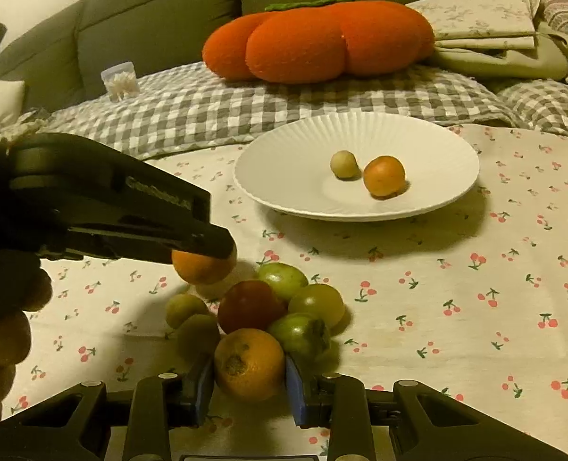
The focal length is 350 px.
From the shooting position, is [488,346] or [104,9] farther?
[104,9]

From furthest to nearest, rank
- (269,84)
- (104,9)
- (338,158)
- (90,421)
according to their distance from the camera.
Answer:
(104,9)
(269,84)
(338,158)
(90,421)

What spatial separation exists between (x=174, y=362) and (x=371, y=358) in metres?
0.114

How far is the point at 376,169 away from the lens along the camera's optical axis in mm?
281

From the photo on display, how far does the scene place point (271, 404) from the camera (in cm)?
16.1

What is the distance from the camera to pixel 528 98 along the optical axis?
16.33 inches

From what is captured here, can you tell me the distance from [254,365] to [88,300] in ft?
0.660

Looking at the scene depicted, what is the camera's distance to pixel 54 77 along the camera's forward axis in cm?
95.0

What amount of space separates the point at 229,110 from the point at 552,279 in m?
0.410

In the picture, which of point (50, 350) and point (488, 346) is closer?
point (488, 346)

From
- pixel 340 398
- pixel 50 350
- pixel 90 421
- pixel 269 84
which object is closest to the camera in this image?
pixel 90 421

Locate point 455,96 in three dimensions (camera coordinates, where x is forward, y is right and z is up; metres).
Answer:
(0.403, 0.227, 0.182)

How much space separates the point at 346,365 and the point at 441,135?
0.811 ft

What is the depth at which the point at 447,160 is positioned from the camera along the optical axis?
0.287 meters

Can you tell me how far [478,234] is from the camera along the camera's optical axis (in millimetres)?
242

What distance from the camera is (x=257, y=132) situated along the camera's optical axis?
0.430 meters

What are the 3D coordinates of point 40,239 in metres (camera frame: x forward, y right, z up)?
(0.105, -0.087, -0.001)

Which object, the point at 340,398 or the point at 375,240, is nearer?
the point at 340,398

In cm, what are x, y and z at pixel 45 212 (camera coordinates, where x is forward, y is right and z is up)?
(10.0, -8.0, 0.9)

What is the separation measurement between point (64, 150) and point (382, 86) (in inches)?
16.95

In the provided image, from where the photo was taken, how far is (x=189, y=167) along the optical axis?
1.402 ft

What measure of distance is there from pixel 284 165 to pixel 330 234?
3.86 inches

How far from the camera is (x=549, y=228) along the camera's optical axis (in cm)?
23.3
